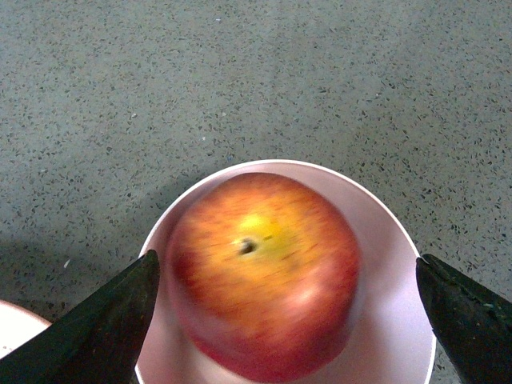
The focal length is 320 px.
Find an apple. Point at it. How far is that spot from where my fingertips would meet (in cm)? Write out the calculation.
Where the fingertips would meet: at (283, 263), depth ≈ 10.2 cm
Apple: at (262, 262), depth ≈ 9.5 cm
Forward = object depth − fingertip depth = 9.5 − 10.2 = -0.7 cm
Right of the fingertips ≈ -0.7 cm
Down from the fingertips ≈ -0.2 cm
Total distance = √(forward² + right² + down²) = √((-0.7)² + (-0.7)² + (-0.2)²) = 1.0 cm
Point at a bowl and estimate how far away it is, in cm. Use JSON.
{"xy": [385, 344], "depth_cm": 11.6}
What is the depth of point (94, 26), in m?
0.24
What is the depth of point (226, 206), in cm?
10.4
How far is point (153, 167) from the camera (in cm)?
18.7
